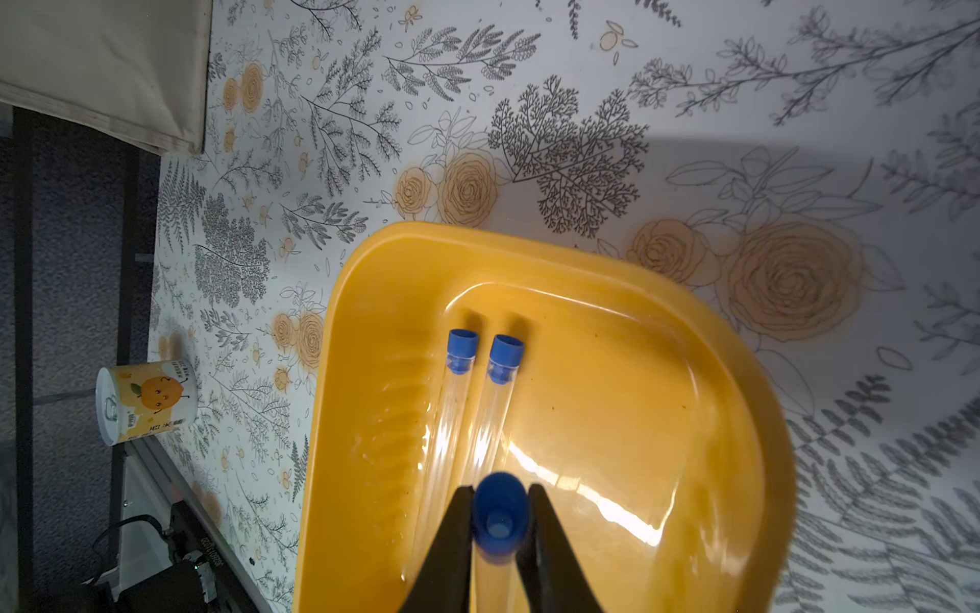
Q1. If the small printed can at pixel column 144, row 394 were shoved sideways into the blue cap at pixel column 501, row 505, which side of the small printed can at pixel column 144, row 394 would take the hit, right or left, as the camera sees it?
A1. right

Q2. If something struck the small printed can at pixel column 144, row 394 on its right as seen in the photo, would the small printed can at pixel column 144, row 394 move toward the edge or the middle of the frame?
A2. the edge

